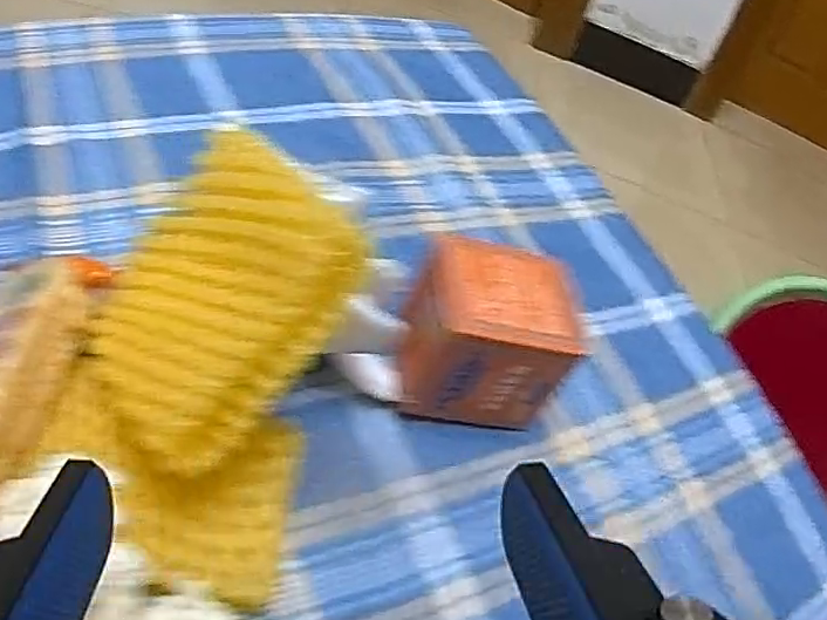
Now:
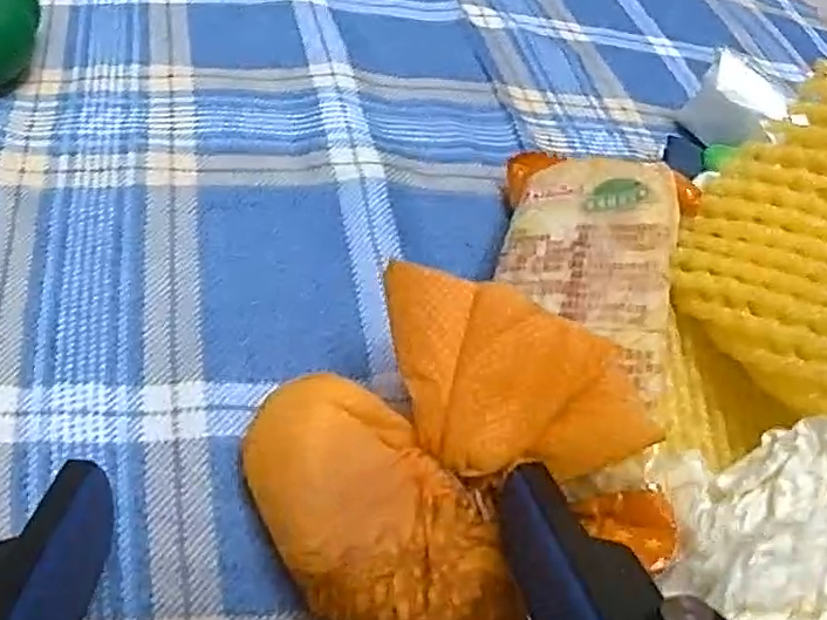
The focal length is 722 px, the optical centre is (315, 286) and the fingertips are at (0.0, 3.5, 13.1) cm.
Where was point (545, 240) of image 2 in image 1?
out of view
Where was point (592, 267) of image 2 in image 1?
out of view
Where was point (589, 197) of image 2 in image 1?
[16, 291]
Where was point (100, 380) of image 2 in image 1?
out of view
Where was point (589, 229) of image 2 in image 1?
[3, 317]
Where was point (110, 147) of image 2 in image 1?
out of view
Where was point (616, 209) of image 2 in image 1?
[19, 300]
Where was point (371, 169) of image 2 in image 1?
out of view
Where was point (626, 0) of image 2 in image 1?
[209, 81]
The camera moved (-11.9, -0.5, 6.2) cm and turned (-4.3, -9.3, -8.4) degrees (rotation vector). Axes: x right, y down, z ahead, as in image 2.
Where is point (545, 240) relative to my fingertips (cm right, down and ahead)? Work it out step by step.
Match in image 1: out of view, so can't triangulate
Estimated depth ≈ 15.4 cm
Right of the camera ≈ 5.1 cm
Down from the camera ≈ -1.0 cm
From the fingertips = (right, down, depth) − fingertips = (5.1, -1.0, 15.4) − (0.0, 3.5, 13.1) = (5.1, -4.5, 2.3) cm
Between the fingers? no
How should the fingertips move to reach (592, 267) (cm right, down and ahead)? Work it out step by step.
Match in image 1: out of view, so can't triangulate
Estimated depth ≈ 14.2 cm
Right of the camera ≈ 5.8 cm
Down from the camera ≈ -0.4 cm
From the fingertips = (right, down, depth) − fingertips = (5.8, -0.4, 14.2) − (0.0, 3.5, 13.1) = (5.8, -3.9, 1.1) cm
Between the fingers? no
